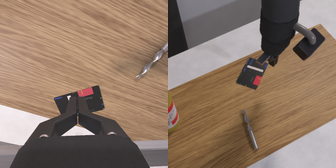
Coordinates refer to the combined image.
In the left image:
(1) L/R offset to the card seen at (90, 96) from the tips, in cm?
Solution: 2.5 centimetres to the right or so.
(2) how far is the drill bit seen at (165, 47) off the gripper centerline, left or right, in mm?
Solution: 133 millimetres to the right to line up with the drill bit seen at (165, 47).
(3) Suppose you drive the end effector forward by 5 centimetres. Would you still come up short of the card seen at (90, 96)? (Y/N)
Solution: Y
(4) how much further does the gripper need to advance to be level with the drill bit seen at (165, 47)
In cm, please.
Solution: Something like 6.8 centimetres.
